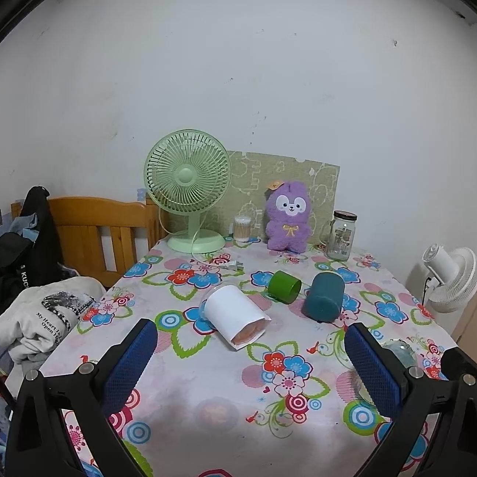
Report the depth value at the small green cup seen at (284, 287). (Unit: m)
0.408 meters
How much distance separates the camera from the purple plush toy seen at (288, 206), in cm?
65.5 centimeters
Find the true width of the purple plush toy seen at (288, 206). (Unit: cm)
12.4 centimeters
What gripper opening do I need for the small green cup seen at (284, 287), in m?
0.061 meters
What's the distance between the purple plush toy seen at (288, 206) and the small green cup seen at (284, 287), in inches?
12.9 inches
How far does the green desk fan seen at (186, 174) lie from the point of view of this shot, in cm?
48.6 centimeters
